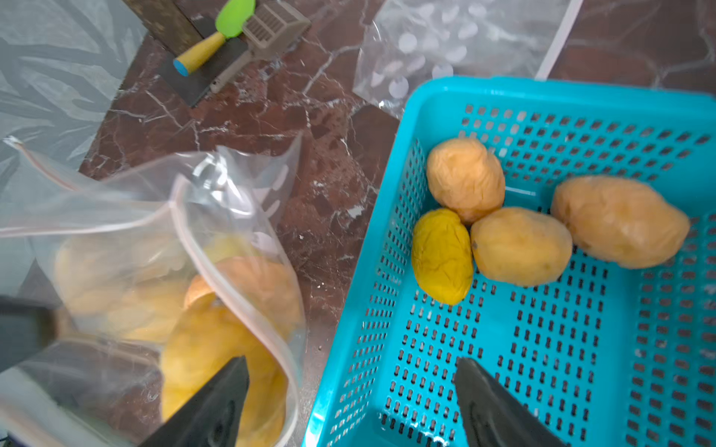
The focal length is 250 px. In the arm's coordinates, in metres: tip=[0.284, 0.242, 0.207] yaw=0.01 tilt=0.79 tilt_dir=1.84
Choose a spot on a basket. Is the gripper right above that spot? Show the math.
Basket: at (597, 345)
Where the gripper would land: (395, 329)
Error right in the image ~ 0.184 m
Error up in the image ~ -0.009 m
Image right, in the arm's axes = (cos(yaw), sin(yaw)) = (cos(0.01), sin(0.01)) = (1.000, 0.010)
Image up, in the arm's axes = (-sin(yaw), cos(yaw)) = (-0.010, 1.000)
Move = error right * image right + error up * image up = 0.184 * (1.000, 0.010) + (-0.009) * (-0.010, 1.000) = (0.184, -0.007) m
New position = tip + move = (0.284, 0.242) + (0.184, -0.007) = (0.468, 0.235) m
Distance to move = sqrt(0.184**2 + (-0.007)**2) = 0.184 m
Lined up (within 0.02 m)? 0.184 >= 0.02, so no
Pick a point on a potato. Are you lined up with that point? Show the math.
Potato: at (627, 228)
Where the gripper would land: (395, 329)
Error right in the image ~ 0.192 m
Error up in the image ~ 0.079 m
Image right, in the arm's axes = (cos(yaw), sin(yaw)) = (cos(0.01), sin(0.01)) = (1.000, 0.010)
Image up, in the arm's axes = (-sin(yaw), cos(yaw)) = (-0.010, 1.000)
Move = error right * image right + error up * image up = 0.192 * (1.000, 0.010) + 0.079 * (-0.010, 1.000) = (0.191, 0.081) m
New position = tip + move = (0.284, 0.242) + (0.191, 0.081) = (0.475, 0.323) m
Distance to move = sqrt(0.191**2 + 0.081**2) = 0.207 m
Lined up (within 0.02 m)? 0.207 >= 0.02, so no
